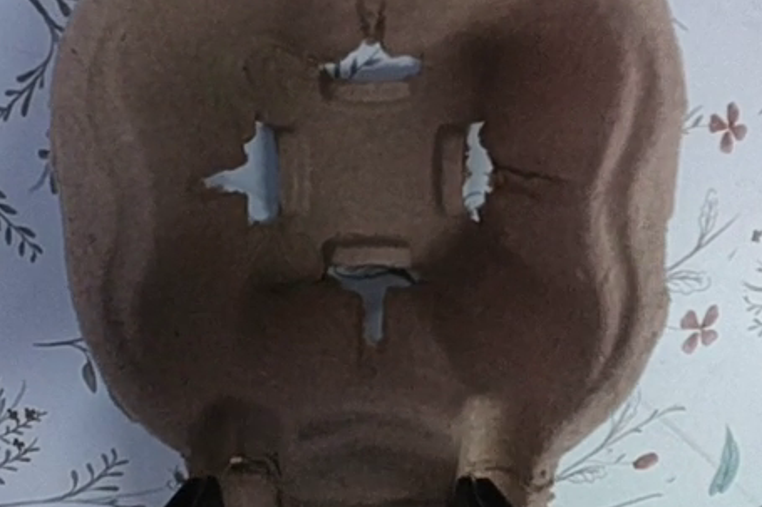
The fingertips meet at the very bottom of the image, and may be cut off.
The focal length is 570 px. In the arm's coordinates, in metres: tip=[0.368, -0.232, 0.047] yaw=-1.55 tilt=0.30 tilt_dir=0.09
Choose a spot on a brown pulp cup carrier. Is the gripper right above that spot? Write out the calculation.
Brown pulp cup carrier: pixel (216, 24)
Going straight down, the gripper lands at: (339, 494)
Error right in the image ~ -0.022 m
Error up in the image ~ 0.085 m
Image right, in the arm's axes = (cos(yaw), sin(yaw)) = (cos(-1.55), sin(-1.55)) = (0.021, -1.000)
Image up, in the arm's axes = (-sin(yaw), cos(yaw)) = (1.000, 0.021)
Move = error right * image right + error up * image up = -0.022 * (0.021, -1.000) + 0.085 * (1.000, 0.021) = (0.085, 0.024) m
New position = tip + move = (0.368, -0.232) + (0.085, 0.024) = (0.453, -0.208) m
Length of the move = sqrt(0.085**2 + 0.024**2) = 0.088 m
Lined up (within 0.02 m)? 0.088 >= 0.02, so no
